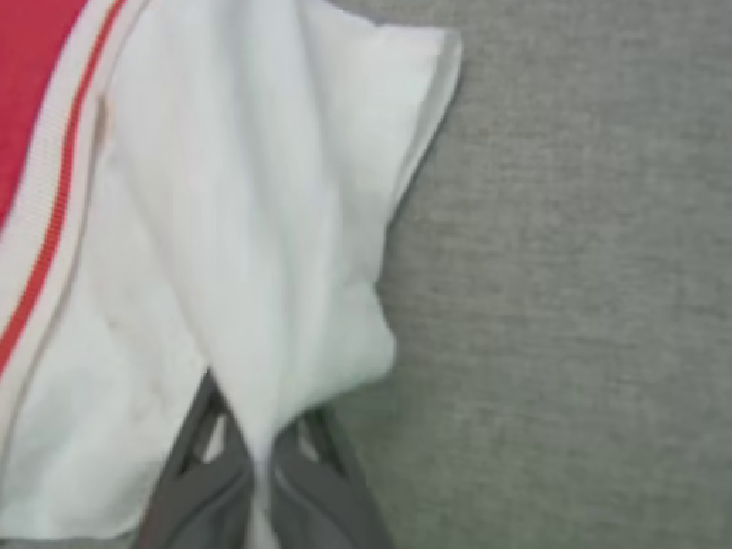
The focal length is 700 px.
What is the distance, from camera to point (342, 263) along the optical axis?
0.11m

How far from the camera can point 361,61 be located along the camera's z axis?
0.457 feet

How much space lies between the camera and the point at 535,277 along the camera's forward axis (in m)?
0.13

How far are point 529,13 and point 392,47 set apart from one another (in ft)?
0.10

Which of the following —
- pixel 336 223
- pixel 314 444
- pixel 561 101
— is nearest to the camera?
pixel 314 444

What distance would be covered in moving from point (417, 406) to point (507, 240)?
0.112 feet

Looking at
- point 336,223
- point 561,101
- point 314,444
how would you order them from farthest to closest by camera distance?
1. point 561,101
2. point 336,223
3. point 314,444

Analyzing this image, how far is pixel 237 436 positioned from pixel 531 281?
0.211ft

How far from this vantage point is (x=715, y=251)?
5.03 inches

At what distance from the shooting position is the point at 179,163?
0.11m

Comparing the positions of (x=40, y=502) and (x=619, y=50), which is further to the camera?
(x=619, y=50)

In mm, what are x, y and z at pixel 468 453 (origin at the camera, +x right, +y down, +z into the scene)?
(17, 30, 119)

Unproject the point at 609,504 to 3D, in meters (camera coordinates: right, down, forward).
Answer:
(0.039, 0.037, 0.115)

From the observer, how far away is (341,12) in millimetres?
145

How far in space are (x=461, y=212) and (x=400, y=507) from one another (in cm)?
5.5

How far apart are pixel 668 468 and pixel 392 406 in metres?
0.04

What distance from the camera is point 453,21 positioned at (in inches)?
5.81

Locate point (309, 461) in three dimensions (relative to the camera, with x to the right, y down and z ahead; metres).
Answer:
(-0.007, 0.022, 0.082)

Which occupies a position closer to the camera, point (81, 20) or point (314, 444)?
point (314, 444)

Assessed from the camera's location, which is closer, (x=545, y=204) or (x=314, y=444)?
(x=314, y=444)

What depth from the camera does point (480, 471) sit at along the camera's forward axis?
0.12m

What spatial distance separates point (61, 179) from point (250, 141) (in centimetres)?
4.6

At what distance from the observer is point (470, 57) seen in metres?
0.14
